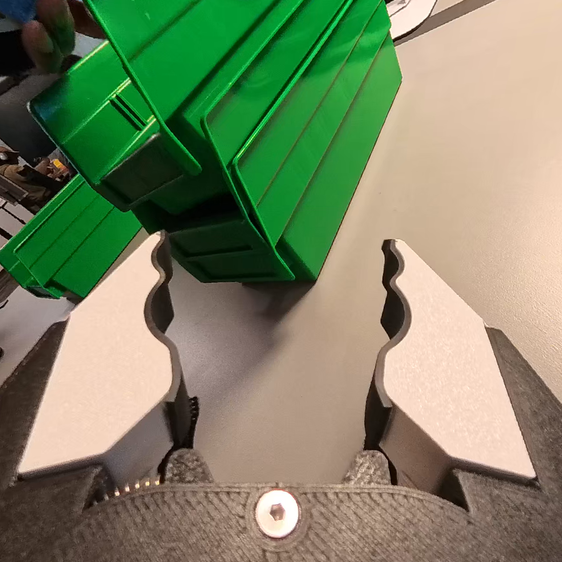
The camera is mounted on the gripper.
Point [335, 337] further away than point [151, 207]? Reply YES or NO.
NO
What's the camera's distance to point [163, 485] in m?
0.059 metres
the depth at point [315, 64] in m?
0.231 metres
I need the actual distance from point [335, 337] to point [315, 64], not the on-screen one. (in m)
0.177 metres
Give the depth of point [338, 81] relative to the camera. (in m)
0.255 metres
Distance from camera to point [523, 117]: does it exceed 0.4 metres? Reply YES or NO.
NO
Report the depth value at point [236, 258]. (in m)
0.235 metres
How far apart, point to point, are point [151, 207] and point [338, 81] in m?
0.162 metres
